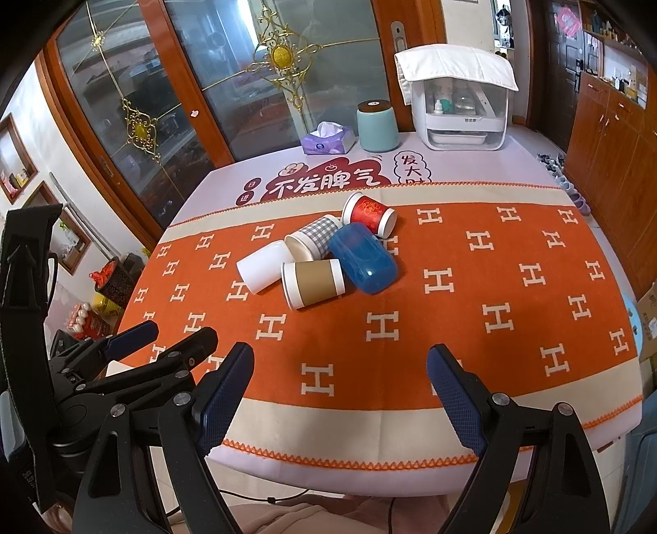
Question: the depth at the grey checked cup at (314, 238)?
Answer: approximately 399 mm

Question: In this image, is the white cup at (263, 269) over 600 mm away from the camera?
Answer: no

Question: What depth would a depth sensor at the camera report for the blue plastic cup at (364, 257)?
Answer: approximately 361 mm

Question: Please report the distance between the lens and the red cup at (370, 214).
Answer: approximately 410 mm

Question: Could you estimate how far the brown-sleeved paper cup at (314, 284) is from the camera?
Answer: approximately 359 mm

